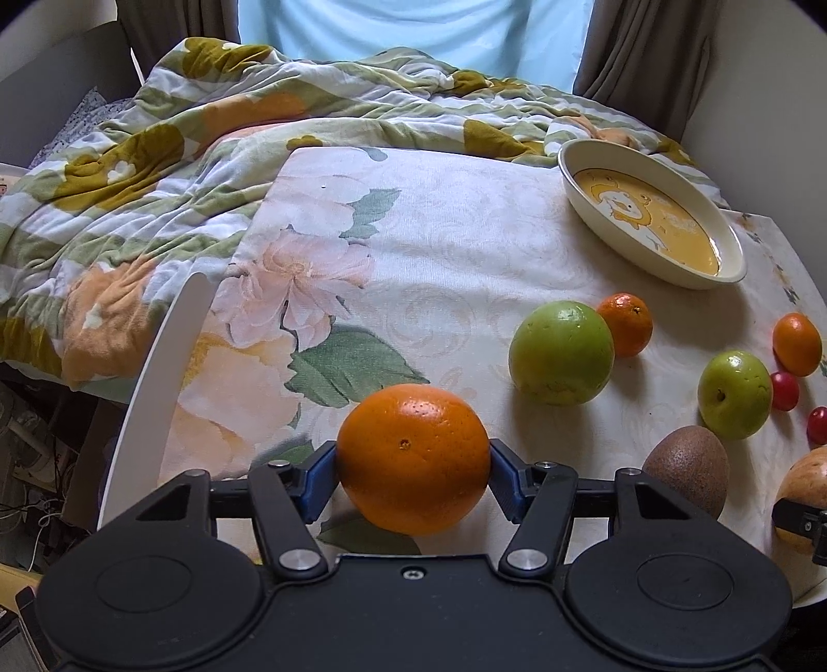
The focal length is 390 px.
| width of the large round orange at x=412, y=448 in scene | 52 millimeters |
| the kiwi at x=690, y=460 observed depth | 135 millimeters |
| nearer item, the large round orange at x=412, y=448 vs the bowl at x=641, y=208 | the large round orange |
